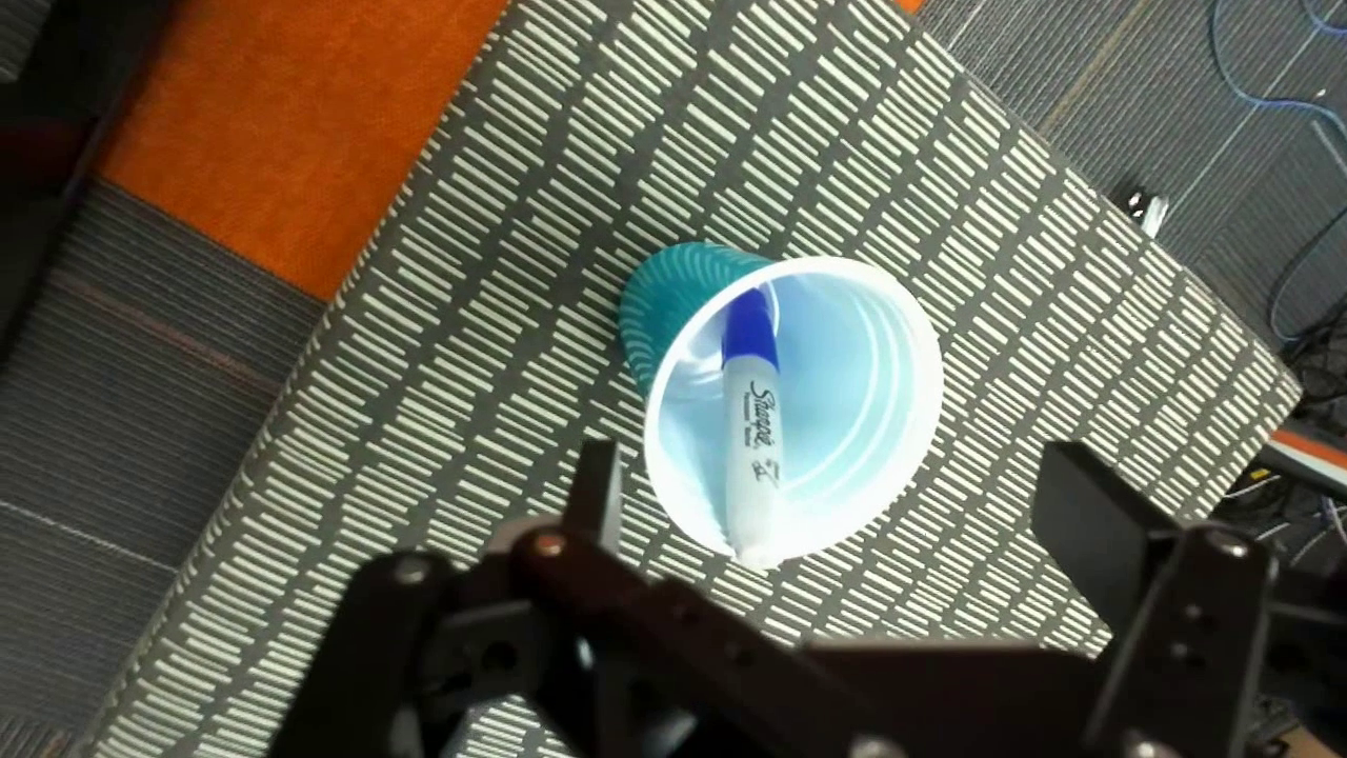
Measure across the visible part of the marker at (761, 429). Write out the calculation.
Physical span ≈ 1.8 cm
Edges: (728, 430), (780, 429)
Apparent span = √((780 - 728)² + (430 - 429)²) = 52 px
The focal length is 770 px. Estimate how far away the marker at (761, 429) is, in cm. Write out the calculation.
Depth = focal length × physical span / apparent span = 770 × 1.8 / 52 = 26.7 cm
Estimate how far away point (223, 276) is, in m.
0.76
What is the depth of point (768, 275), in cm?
21.1
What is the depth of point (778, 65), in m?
0.31
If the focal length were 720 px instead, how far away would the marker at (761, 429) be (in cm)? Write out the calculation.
Depth = focal length × physical span / apparent span = 720 × 1.8 / 52 = 24.9 cm
